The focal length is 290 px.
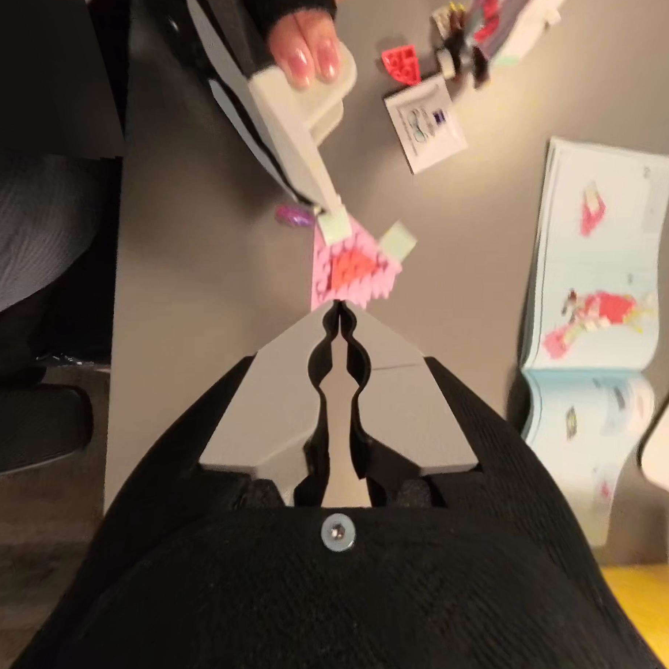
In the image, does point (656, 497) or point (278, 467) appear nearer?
point (278, 467)

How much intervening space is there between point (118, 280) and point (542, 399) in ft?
1.13

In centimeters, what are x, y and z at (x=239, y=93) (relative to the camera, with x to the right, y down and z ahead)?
(-4.2, -10.9, 13.2)

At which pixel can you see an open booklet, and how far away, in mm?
(597, 262), 254 mm

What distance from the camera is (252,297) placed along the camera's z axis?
22.4cm

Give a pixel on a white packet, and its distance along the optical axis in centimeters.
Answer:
(423, 125), 22.0 centimeters

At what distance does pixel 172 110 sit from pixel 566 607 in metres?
0.29

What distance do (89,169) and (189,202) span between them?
121 mm

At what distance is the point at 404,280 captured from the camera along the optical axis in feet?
0.78

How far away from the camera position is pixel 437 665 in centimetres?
3.8

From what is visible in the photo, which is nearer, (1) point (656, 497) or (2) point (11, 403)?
(2) point (11, 403)

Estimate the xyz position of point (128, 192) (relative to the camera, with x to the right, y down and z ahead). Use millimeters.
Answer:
(-140, -97, 203)

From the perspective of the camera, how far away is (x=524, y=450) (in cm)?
6.7

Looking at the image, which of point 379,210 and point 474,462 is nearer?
point 474,462

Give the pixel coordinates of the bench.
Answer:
[218, 167]

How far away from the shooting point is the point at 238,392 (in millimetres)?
84

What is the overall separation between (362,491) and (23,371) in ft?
1.14

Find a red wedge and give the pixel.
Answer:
(402,64)

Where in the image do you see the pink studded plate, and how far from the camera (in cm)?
(347, 269), 16.8 cm

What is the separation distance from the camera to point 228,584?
0.05m

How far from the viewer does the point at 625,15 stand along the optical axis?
229 mm

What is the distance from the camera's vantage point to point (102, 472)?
875mm
